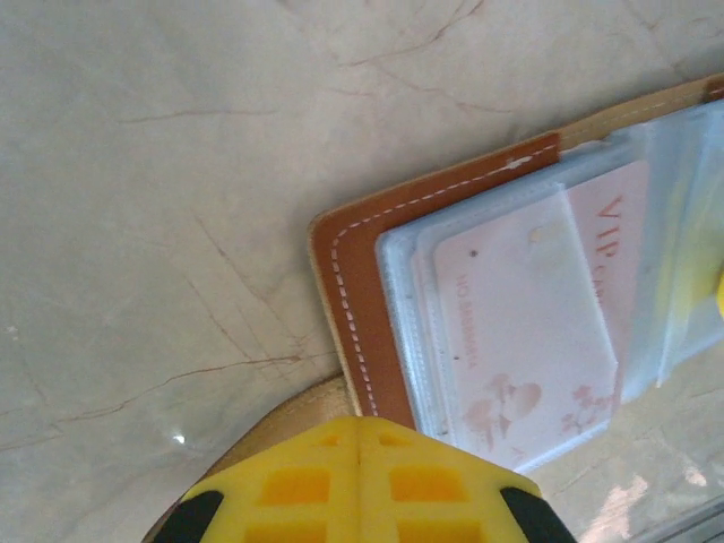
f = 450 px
- Depth check: which is nearer the camera, the spot at pixel [359, 471] or the spot at pixel [173, 414]?
- The spot at pixel [359, 471]
- What distance separates the spot at pixel [631, 226] from the camera?
- Roughly 0.098 m
- Tell me the distance from the camera to the card at [532, 339].
- Roughly 0.096 m
- At what distance from the camera does the spot at pixel [428, 217] appear?
- Roughly 0.079 m
- At what distance from the camera does the spot at pixel [235, 387] appear?
- Roughly 0.095 m
